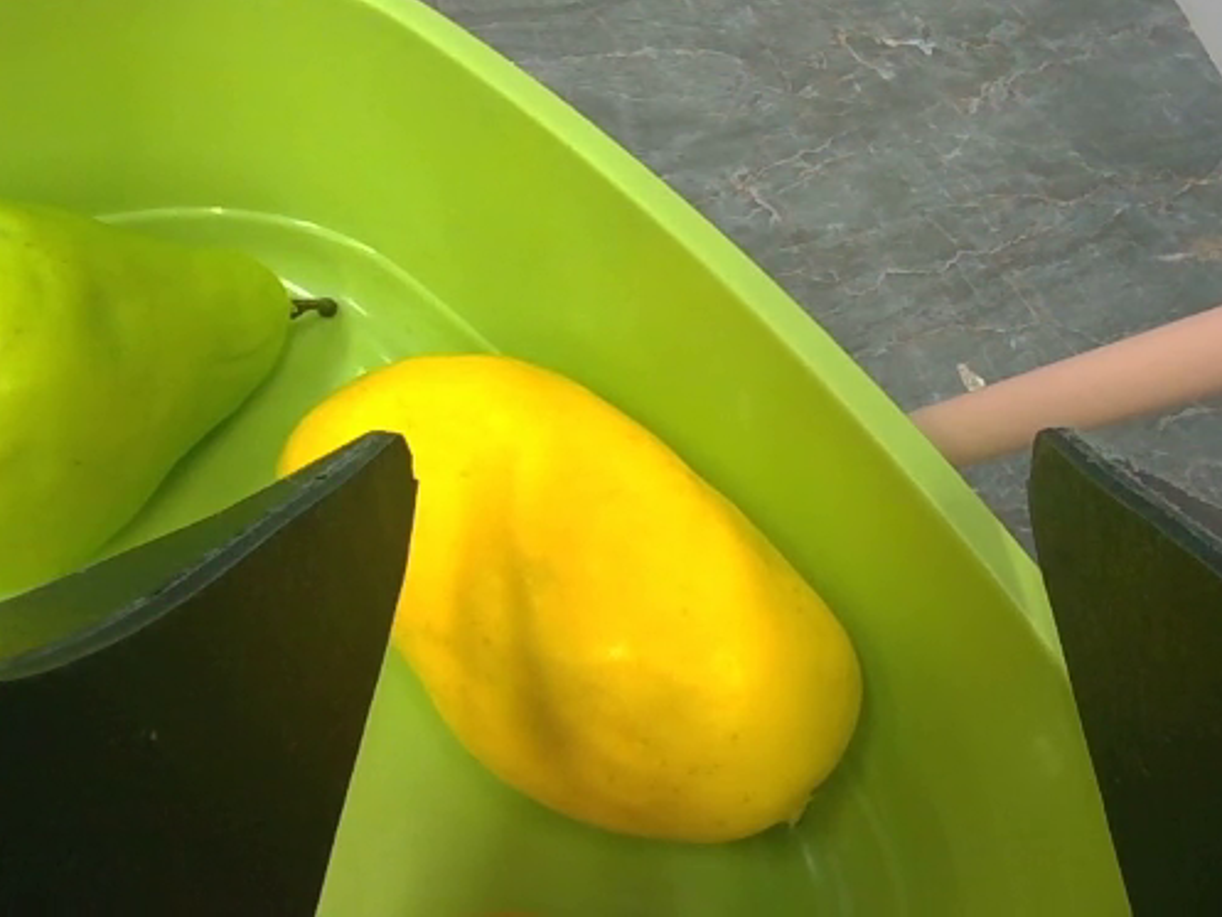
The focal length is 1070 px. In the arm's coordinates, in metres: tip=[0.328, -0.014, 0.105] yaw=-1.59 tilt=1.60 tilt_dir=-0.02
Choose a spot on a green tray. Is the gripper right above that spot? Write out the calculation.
Green tray: at (202, 92)
Spot straight below the gripper: (683, 566)
Offset right in the picture ≈ -0.109 m
Offset up in the picture ≈ 0.108 m
Picture right, in the arm's axes = (cos(yaw), sin(yaw)) = (cos(-1.59), sin(-1.59)) = (-0.019, -1.000)
Picture up, in the arm's axes = (-sin(yaw), cos(yaw)) = (1.000, -0.019)
Move = offset right × picture right + offset up × picture up = -0.109 × (-0.019, -1.000) + 0.108 × (1.000, -0.019) = (0.110, 0.107) m
Target = tip + move = (0.328, -0.014) + (0.110, 0.107) = (0.438, 0.093) m
Length of the move = √(0.110² + 0.107²) = 0.153 m
Lined up (within 0.02 m)? 0.153 ≥ 0.02, so no
